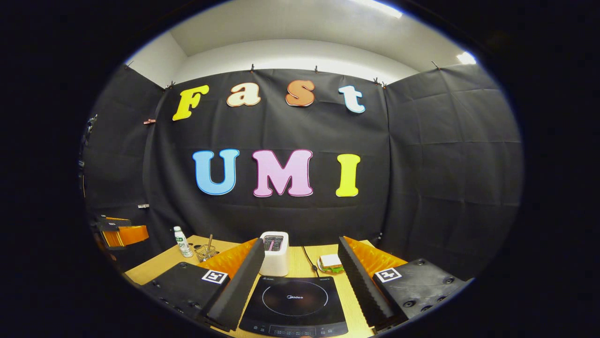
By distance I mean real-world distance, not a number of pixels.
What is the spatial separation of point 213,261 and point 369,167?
1.05m

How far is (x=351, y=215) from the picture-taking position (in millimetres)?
958

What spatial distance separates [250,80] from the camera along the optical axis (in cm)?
89.6

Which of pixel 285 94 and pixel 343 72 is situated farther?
pixel 343 72

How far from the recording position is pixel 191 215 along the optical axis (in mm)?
794

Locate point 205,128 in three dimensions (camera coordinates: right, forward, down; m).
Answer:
(-0.643, 0.824, -0.341)

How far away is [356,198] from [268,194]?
0.58m

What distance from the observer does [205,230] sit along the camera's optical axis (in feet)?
2.69

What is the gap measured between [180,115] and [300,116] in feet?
2.91

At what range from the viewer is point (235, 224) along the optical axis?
869 mm

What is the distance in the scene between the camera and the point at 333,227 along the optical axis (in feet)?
3.09

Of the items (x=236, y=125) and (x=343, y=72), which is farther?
(x=343, y=72)

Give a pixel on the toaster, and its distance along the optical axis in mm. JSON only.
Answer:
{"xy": [275, 253], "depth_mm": 481}

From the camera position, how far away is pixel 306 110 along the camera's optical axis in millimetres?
929

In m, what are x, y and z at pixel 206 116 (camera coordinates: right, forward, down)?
(-0.654, 0.815, -0.444)

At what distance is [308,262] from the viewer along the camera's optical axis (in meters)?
0.61

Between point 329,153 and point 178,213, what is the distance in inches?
46.41

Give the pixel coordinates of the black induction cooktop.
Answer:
(294, 300)

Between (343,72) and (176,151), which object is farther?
(343,72)
